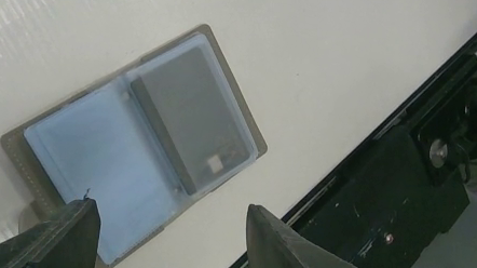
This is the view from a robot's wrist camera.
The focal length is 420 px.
Tell me how far the end effector's fingertips are from the card holder at column 103, row 159.
1) 5 centimeters
2) 11 centimeters
Answer: 2)
